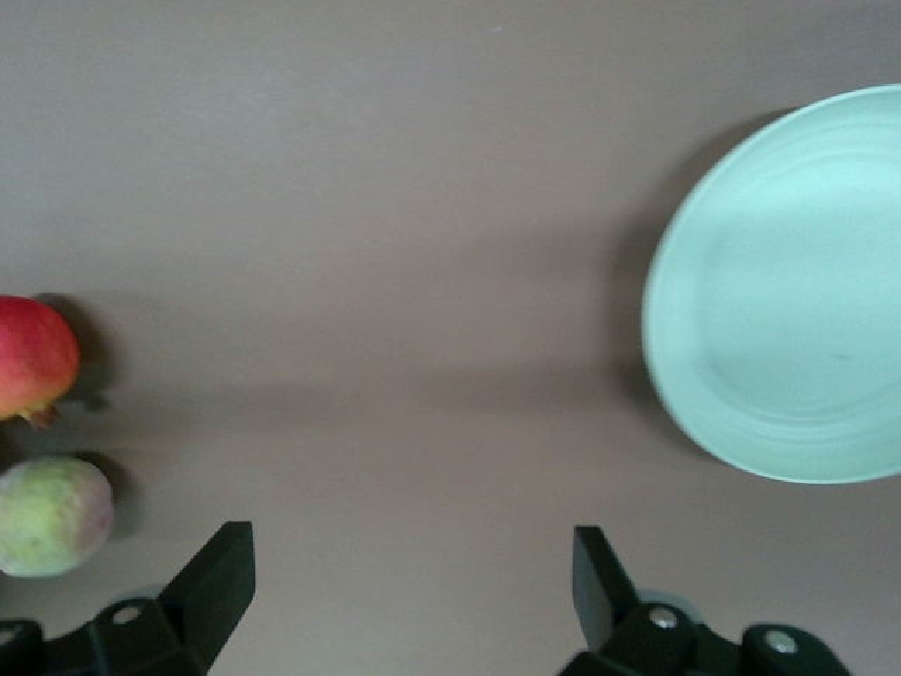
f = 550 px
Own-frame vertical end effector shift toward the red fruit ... up
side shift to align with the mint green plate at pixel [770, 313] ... 20cm to the right
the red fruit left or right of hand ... left
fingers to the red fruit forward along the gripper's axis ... 17cm
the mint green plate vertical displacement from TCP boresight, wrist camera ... 6cm up
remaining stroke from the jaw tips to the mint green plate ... 17cm
